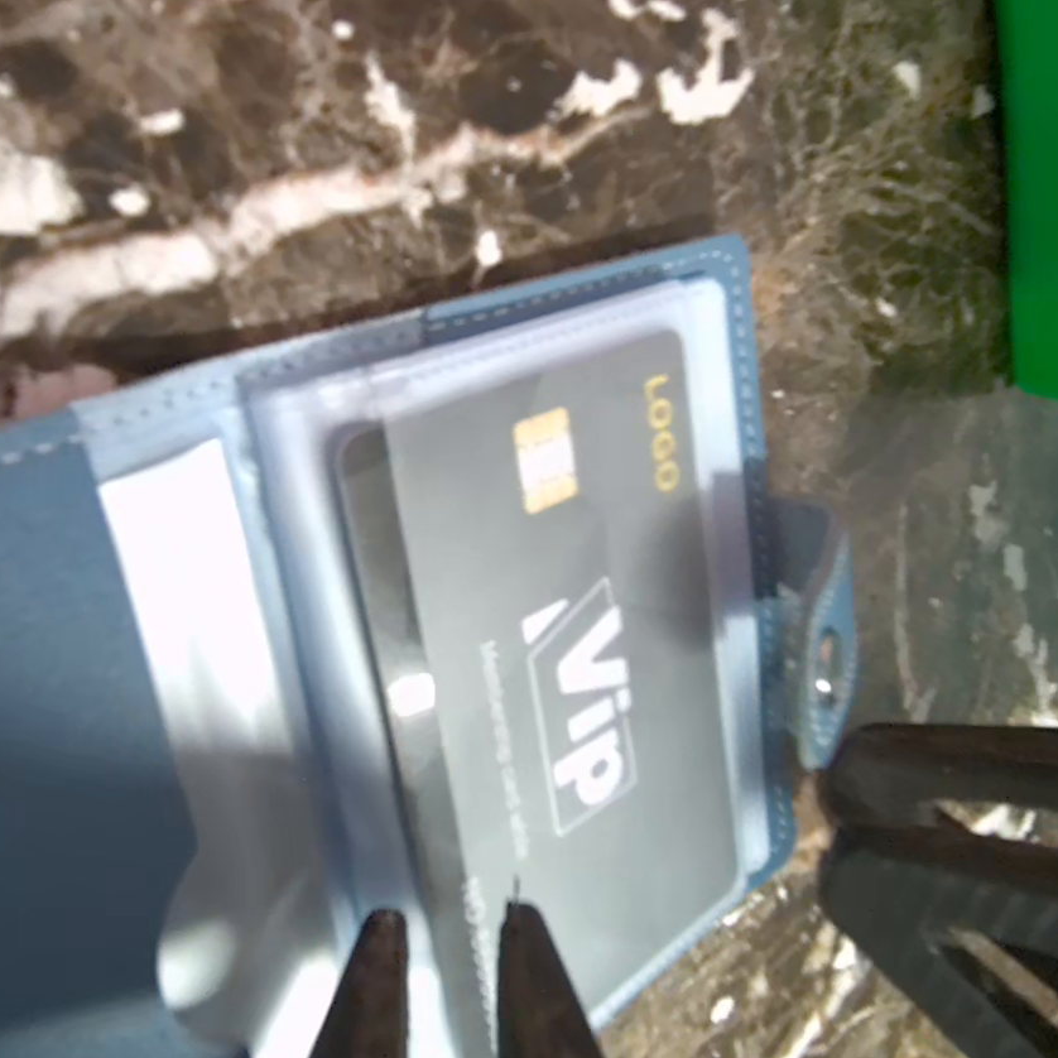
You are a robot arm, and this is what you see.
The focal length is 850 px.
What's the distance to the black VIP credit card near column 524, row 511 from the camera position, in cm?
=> around 10.5 cm
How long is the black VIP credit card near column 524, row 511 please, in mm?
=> around 86 mm
